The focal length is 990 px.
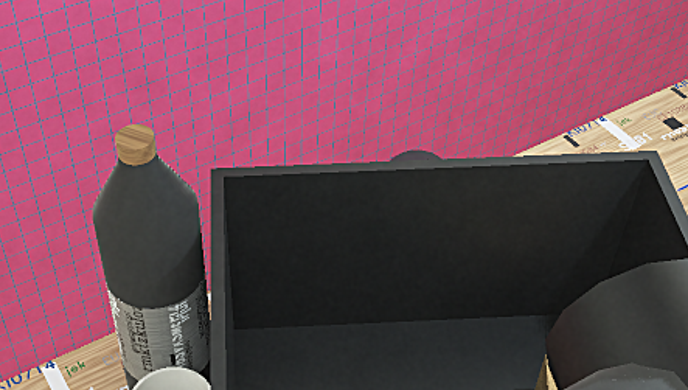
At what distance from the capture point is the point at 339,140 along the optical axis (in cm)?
151.7

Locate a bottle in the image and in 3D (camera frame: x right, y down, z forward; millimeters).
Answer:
(152, 261), at (-155, 54, 792)

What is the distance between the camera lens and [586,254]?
0.977m

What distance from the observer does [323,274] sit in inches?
37.88

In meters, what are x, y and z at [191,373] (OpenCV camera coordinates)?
(-0.136, 0.159, 0.871)

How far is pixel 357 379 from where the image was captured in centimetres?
97.3

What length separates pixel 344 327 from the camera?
101.9 centimetres

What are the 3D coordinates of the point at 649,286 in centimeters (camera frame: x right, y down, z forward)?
(13.2, 4.0, 43.3)

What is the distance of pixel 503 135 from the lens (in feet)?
5.786

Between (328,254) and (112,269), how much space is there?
0.220 m

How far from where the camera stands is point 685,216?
844 millimetres

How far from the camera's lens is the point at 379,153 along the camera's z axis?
5.227ft
